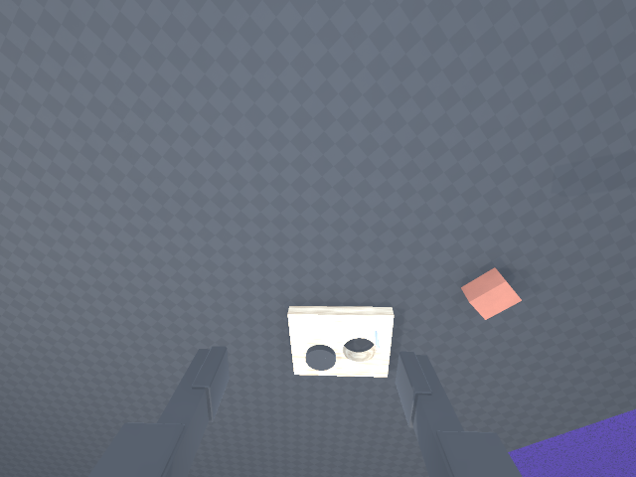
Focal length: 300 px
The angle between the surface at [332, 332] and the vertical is 90°.
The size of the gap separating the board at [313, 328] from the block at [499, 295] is 0.093 meters.
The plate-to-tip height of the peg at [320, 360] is 0.009 meters.
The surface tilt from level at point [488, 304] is 0°.
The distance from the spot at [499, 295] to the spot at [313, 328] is 0.240 meters.
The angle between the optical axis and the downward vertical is 28°.
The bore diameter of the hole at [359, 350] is 0.049 meters.
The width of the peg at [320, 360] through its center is 0.044 meters.
